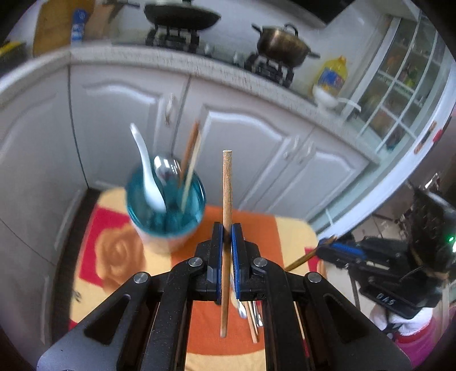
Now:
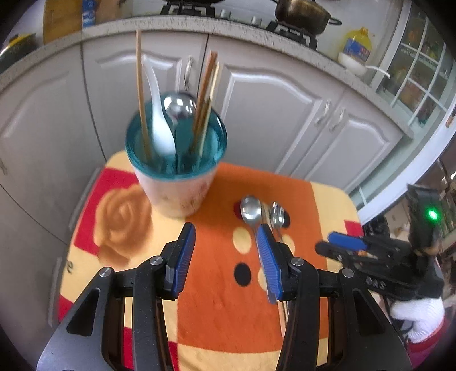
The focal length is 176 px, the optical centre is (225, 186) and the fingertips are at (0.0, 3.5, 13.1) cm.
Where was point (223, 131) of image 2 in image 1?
[202, 193]
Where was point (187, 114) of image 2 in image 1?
[172, 173]
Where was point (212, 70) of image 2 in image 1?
[195, 141]
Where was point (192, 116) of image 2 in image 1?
[176, 175]
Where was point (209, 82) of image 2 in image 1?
[192, 150]
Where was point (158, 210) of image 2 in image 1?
[150, 248]
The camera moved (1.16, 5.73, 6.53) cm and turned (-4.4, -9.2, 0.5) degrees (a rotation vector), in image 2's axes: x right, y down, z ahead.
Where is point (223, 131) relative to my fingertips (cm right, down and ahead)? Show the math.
In image 1: (202, 193)
Lens distortion: small
Without the rotation = (202, 193) rotated by (4.4, 9.2, -0.5) degrees = (230, 180)
Parallax in y = 180 - 131 = 49 px
Pixels from centre = 180 - 186 = -6 px
Depth = (focal length × move down - pixels from centre × move ahead) / parallax = (176 × 5.73 - (-6) × 6.53) / 49 = (1008.48 - (-39.18)) / 49 = 1047.66 / 49 = 21.4 cm
Right of the camera ≈ -0.3 cm
Down from the camera ≈ -6.9 cm
Offset = (right, down, depth) - fingertips = (-0.3, -6.9, 21.4) - (0.0, 3.5, 13.1) = (-0.3, -10.4, 8.3) cm
If I closed now, would that point be between the fingertips? no
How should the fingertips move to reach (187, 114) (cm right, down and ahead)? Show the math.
In image 1: (172, 173)
Lens distortion: too large to triangulate
Estimated depth ≈ 21.4 cm
Right of the camera ≈ -5.1 cm
Down from the camera ≈ -9.5 cm
Offset = (right, down, depth) - fingertips = (-5.1, -9.5, 21.4) - (0.0, 3.5, 13.1) = (-5.1, -13.0, 8.3) cm
If I closed now, would that point be between the fingertips? no
